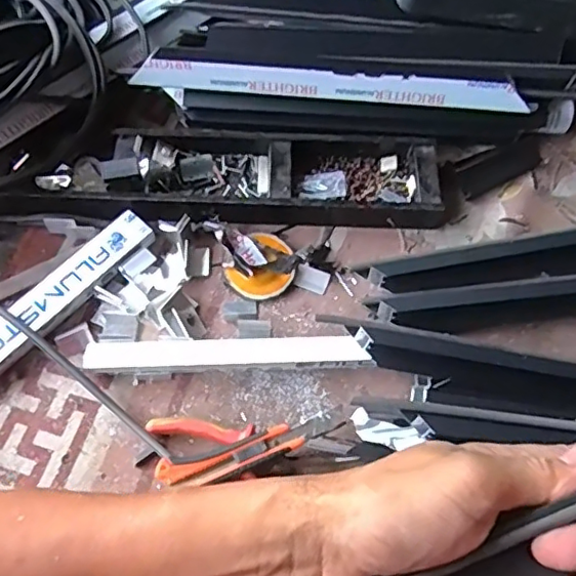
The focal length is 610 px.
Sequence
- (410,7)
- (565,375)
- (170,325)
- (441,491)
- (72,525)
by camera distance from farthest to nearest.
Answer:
(410,7) → (170,325) → (565,375) → (72,525) → (441,491)

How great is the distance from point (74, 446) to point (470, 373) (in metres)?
0.40

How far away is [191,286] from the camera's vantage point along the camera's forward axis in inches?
26.41

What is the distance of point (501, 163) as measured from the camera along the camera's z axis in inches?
29.61

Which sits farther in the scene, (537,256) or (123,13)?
(123,13)

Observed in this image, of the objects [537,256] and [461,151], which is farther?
[461,151]

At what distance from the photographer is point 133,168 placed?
0.68 meters

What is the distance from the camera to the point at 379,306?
2.143 feet

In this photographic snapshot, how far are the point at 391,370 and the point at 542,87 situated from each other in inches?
14.82

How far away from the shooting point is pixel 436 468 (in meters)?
0.25

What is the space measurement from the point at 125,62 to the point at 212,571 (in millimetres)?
646

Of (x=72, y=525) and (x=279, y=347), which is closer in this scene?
(x=72, y=525)

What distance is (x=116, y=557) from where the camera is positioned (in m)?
0.27

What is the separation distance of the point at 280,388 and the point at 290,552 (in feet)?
1.20

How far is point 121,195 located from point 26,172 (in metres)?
0.11

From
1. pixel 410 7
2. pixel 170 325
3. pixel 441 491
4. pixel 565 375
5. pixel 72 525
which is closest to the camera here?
pixel 441 491

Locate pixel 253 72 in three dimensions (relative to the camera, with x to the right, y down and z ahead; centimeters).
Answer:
(-3.9, -24.8, 70.1)

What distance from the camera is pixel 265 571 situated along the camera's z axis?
0.27 meters

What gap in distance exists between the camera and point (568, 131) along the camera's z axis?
768 mm

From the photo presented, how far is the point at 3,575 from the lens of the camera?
0.27 meters

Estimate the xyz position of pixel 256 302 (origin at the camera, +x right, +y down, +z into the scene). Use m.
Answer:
(-0.034, 0.016, 0.668)

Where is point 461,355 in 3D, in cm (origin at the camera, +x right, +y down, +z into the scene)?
(17.2, 6.6, 60.4)

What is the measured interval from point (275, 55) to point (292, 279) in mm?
306
